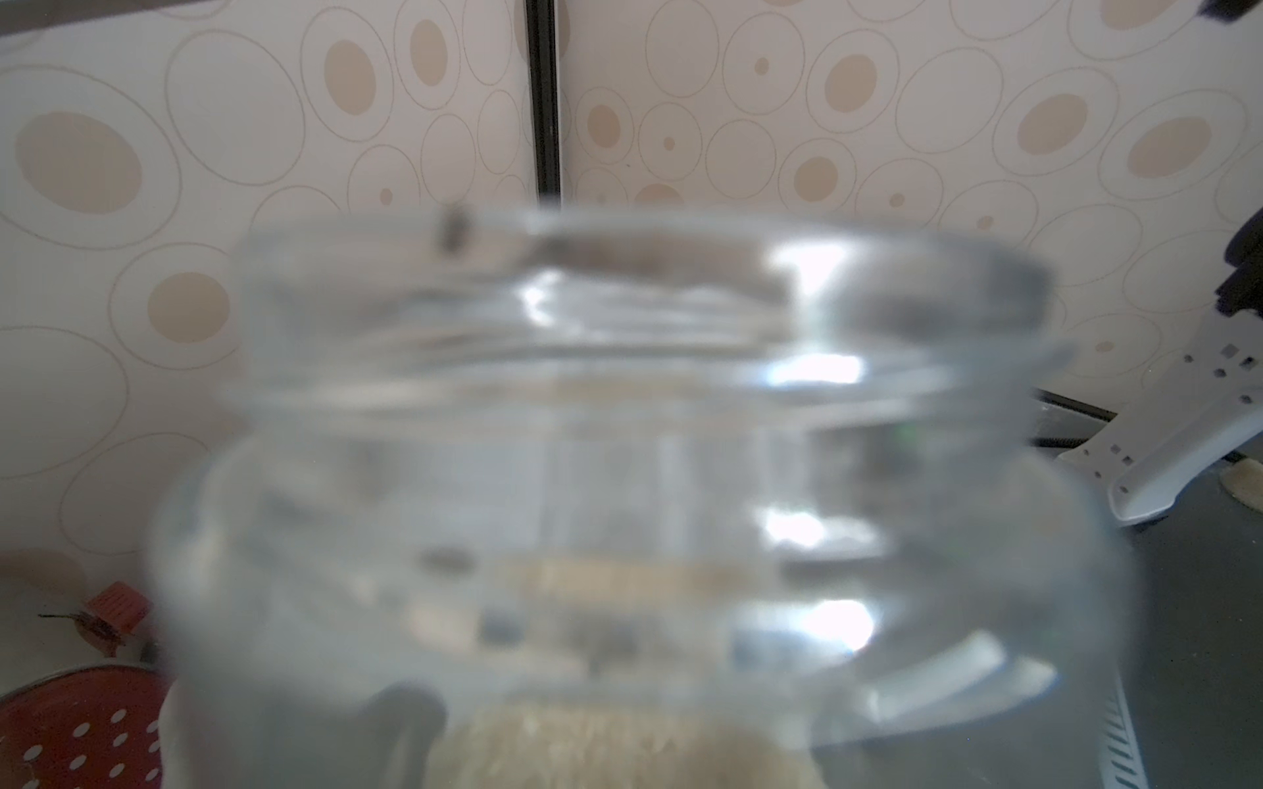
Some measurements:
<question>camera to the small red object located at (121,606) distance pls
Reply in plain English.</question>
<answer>Somewhere near 30.3 cm.</answer>
